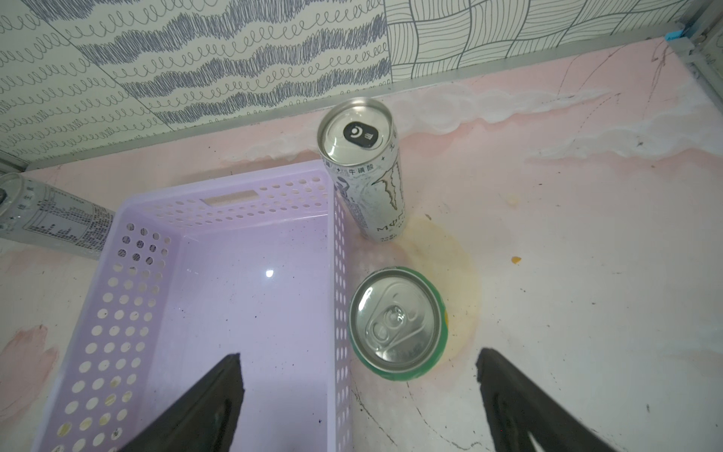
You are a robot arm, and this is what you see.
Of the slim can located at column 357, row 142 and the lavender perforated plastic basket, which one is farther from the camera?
the lavender perforated plastic basket
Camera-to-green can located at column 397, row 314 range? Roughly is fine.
0.15 metres
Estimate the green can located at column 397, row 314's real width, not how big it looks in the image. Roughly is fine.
0.06 metres
